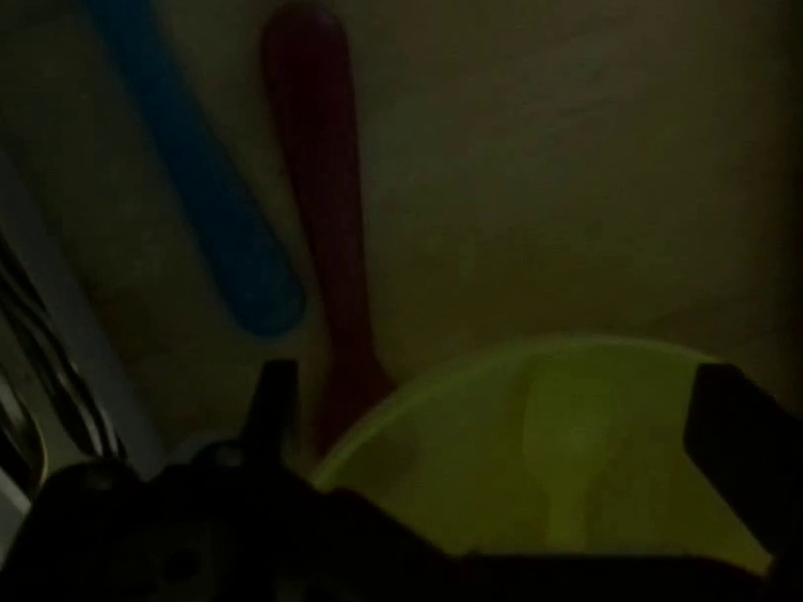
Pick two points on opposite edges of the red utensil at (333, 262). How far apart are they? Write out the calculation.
Physical span: about 12.4 cm
Opposite edges: (299, 4), (354, 421)
Span in the image = sqrt((354 - 299)^2 + (421 - 4)^2) = 421 px
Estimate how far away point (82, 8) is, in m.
0.177
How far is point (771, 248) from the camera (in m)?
0.226
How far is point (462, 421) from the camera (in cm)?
23.5
